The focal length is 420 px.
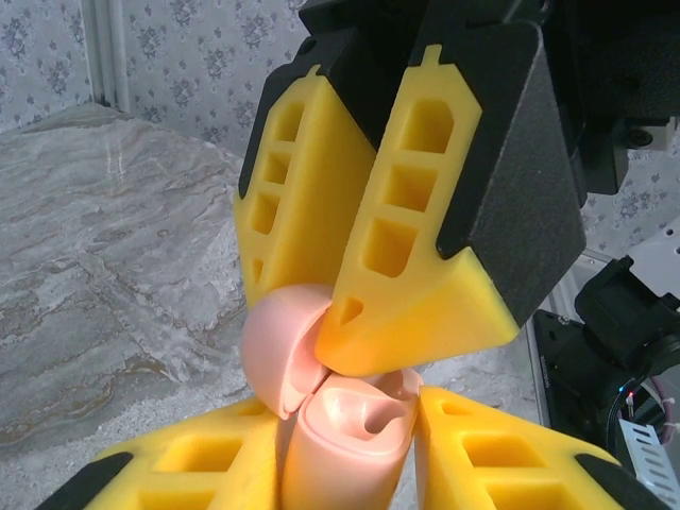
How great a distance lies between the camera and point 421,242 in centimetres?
6.7

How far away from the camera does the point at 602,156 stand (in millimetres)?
100

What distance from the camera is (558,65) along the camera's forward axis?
0.082 meters

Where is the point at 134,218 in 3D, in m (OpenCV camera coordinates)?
(-0.237, -0.043, 0.482)

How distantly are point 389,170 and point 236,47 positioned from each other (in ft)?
2.267

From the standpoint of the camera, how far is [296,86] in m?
0.099

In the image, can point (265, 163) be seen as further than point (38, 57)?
No

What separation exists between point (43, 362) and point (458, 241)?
1.225ft

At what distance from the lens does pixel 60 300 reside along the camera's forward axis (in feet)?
1.223

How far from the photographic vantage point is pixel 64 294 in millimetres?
378

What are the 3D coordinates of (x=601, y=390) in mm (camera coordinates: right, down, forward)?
(253, 130, 395)

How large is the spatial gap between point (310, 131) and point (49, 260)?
41.9 cm

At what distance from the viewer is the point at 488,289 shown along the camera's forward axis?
0.222 ft

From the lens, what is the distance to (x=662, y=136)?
0.093 m

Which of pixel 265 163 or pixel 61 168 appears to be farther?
pixel 61 168

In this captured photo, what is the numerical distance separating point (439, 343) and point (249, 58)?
69.9cm

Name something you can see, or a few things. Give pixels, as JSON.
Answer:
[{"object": "lid", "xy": [278, 351]}]

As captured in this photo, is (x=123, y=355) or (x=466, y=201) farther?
(x=123, y=355)
